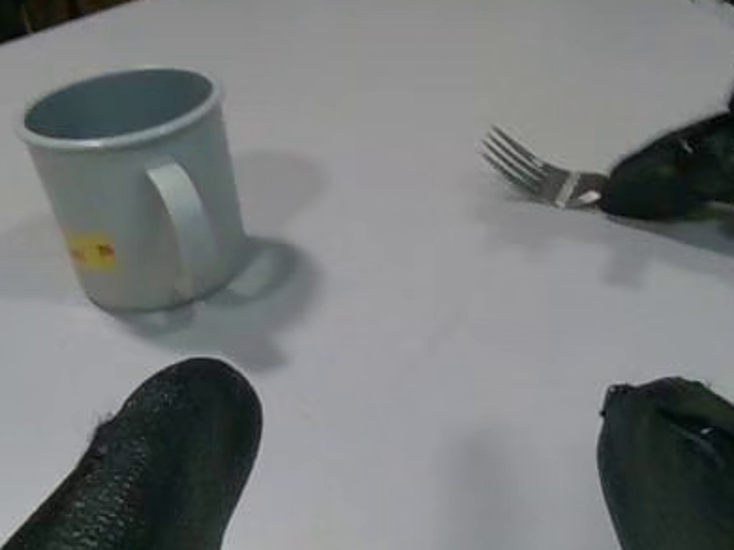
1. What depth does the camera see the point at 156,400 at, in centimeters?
7.9cm.
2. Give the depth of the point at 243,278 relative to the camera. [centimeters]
34.2cm.
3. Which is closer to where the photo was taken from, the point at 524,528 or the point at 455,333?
The point at 524,528.
